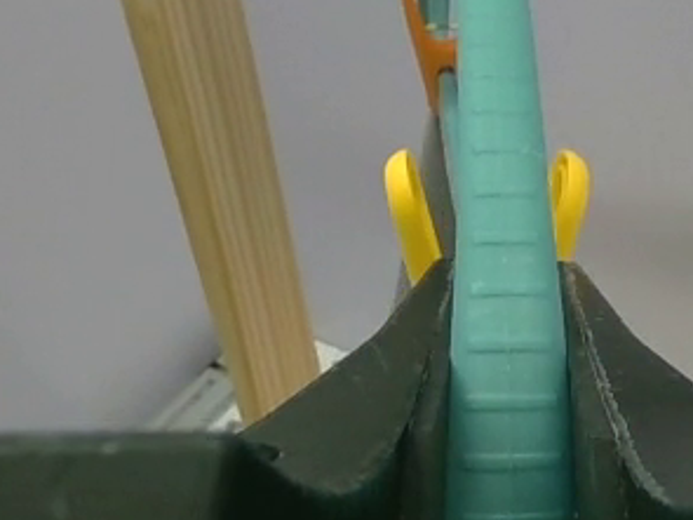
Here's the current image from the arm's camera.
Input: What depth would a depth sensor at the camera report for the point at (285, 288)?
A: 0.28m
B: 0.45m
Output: B
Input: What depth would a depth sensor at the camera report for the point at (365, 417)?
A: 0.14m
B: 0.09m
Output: B
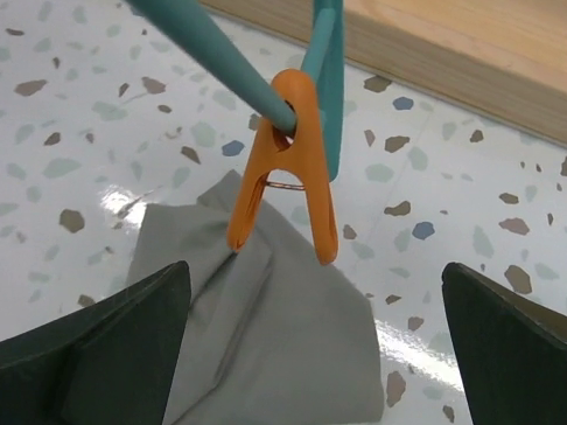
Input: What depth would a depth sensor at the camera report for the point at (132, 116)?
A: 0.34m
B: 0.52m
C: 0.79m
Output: A
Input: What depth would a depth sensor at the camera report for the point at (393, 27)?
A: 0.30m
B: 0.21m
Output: A
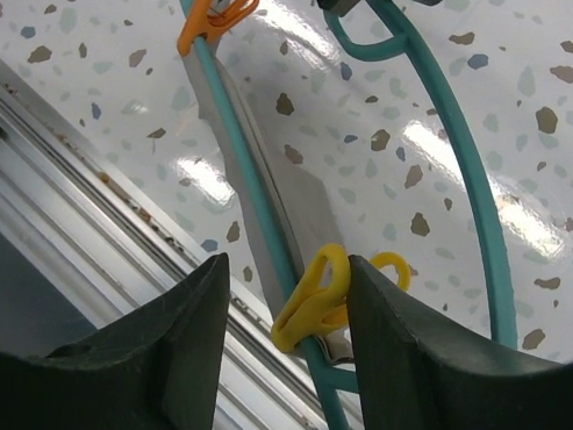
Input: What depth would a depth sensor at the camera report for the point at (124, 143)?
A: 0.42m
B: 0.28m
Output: A
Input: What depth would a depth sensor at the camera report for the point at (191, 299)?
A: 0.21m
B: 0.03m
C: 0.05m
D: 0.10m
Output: D
